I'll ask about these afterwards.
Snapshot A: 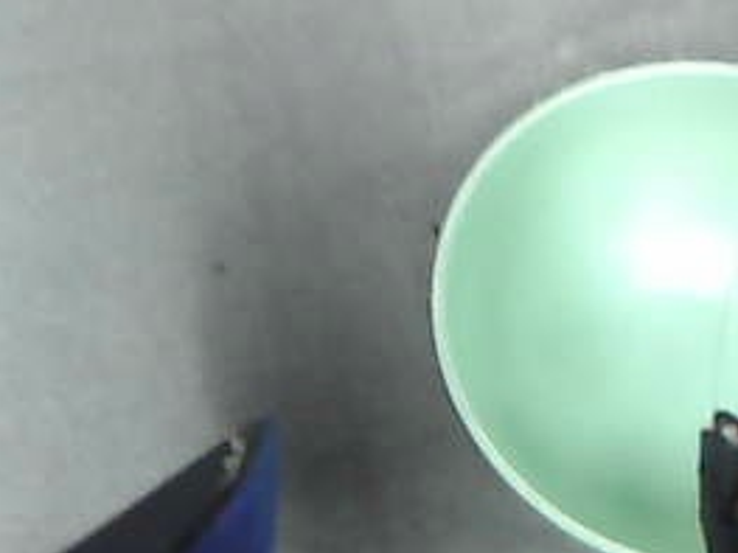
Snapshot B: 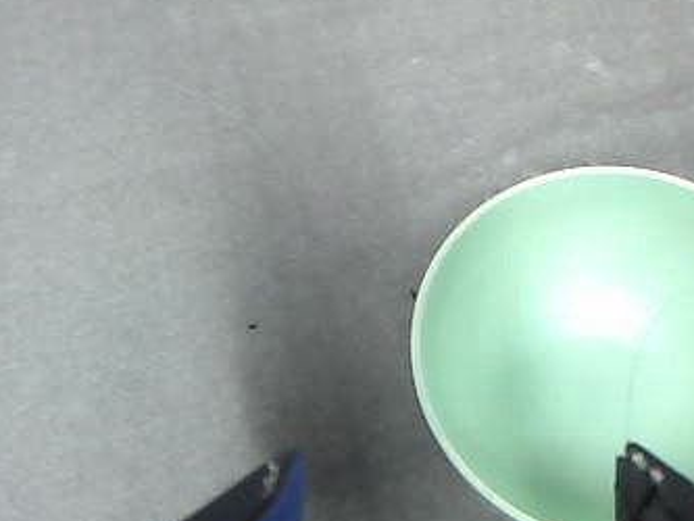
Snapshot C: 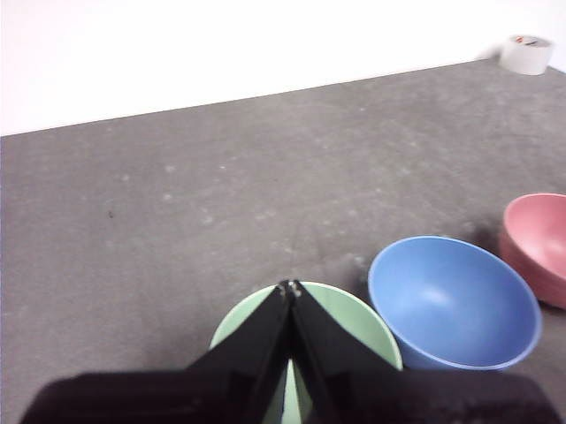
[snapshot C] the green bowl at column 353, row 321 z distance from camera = 356 mm
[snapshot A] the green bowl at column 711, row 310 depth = 404 mm
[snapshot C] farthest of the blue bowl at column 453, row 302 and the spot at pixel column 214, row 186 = the spot at pixel column 214, row 186
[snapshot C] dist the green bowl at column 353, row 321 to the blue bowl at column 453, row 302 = 136 mm
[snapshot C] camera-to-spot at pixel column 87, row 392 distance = 54 mm
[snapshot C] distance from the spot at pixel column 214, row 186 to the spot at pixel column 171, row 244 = 127 mm
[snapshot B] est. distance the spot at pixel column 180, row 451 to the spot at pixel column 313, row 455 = 56 mm
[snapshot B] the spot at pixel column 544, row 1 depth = 504 mm
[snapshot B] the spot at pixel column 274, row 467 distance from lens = 119 mm
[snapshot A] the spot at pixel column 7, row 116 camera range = 467 mm
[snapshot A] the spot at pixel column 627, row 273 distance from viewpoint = 408 mm
